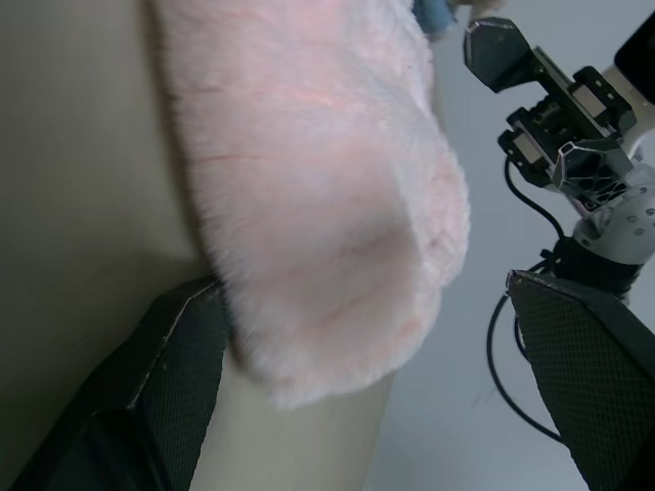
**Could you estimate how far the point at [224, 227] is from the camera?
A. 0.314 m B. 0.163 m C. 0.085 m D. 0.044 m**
C. 0.085 m

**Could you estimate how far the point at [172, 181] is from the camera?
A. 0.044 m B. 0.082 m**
B. 0.082 m

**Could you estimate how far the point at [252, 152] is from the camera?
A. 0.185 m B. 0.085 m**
B. 0.085 m

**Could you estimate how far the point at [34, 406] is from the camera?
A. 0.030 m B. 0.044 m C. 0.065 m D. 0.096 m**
C. 0.065 m

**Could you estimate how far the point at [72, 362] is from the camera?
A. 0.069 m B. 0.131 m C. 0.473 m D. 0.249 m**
A. 0.069 m

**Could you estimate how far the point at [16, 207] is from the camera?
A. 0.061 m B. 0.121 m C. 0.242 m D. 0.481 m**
A. 0.061 m

